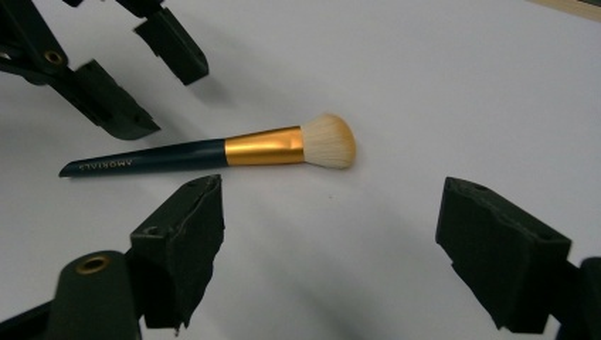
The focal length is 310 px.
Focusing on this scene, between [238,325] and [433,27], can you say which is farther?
[433,27]

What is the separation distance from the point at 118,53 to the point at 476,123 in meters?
0.293

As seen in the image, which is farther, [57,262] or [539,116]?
[539,116]

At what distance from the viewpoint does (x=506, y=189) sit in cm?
18.2

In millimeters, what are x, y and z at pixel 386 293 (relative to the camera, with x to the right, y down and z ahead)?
(42, 61, 150)

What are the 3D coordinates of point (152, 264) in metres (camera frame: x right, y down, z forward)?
(-0.031, 0.020, 0.065)

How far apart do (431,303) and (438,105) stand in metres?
0.140

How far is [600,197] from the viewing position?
0.584ft

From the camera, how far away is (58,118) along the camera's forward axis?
0.729ft

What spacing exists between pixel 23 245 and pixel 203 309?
0.110m

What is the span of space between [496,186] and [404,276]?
0.084 m

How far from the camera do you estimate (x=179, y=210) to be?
7.5 centimetres

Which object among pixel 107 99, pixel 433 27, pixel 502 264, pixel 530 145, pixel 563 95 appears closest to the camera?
pixel 502 264

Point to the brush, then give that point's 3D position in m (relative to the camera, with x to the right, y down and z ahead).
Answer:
(261, 150), at (-0.023, -0.011, 0.185)

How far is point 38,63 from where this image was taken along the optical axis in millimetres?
122

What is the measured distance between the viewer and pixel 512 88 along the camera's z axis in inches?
9.16

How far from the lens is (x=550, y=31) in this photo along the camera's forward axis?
27.5 cm

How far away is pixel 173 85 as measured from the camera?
0.788ft
